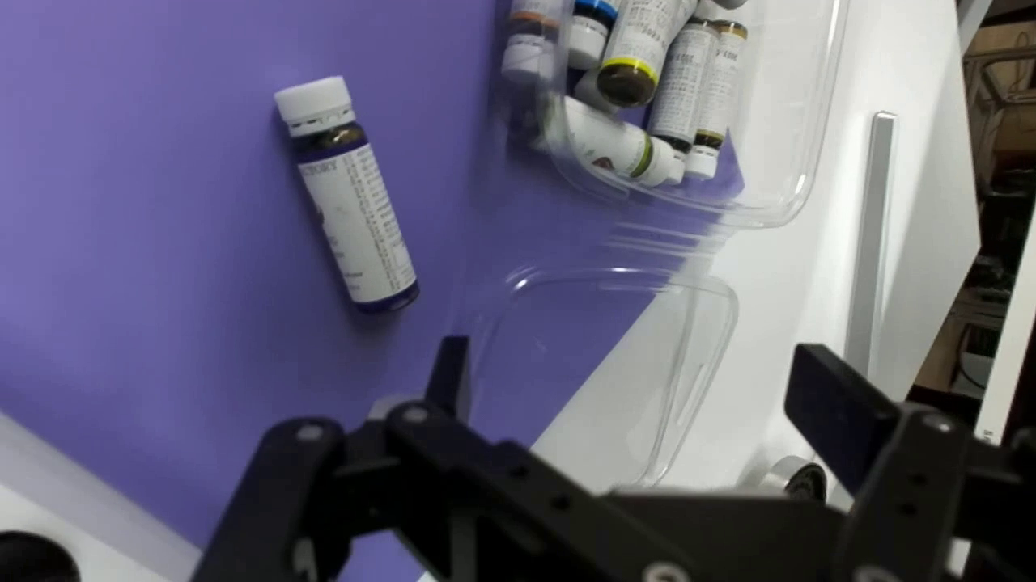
Gust hitting the lid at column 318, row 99 on its outward-facing side: would it move left or right in the photo?
[1] right
[2] left
[1]
Measured horizontally, which side edge of the photo is a longer distance from the bottle at column 336, row 160: left or right?
[1] right
[2] left
[1]
